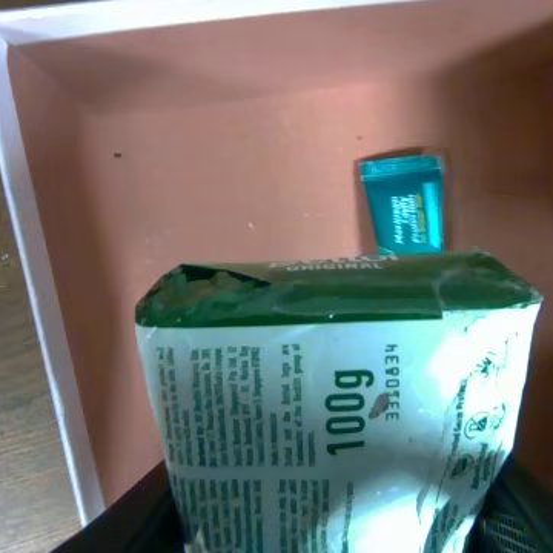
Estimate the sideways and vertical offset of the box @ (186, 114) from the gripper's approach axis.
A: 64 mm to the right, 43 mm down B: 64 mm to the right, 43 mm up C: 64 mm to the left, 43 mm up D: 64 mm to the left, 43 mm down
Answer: C
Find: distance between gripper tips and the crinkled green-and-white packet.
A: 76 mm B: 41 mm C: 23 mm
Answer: B
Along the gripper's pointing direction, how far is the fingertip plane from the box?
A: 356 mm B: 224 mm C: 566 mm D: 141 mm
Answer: D
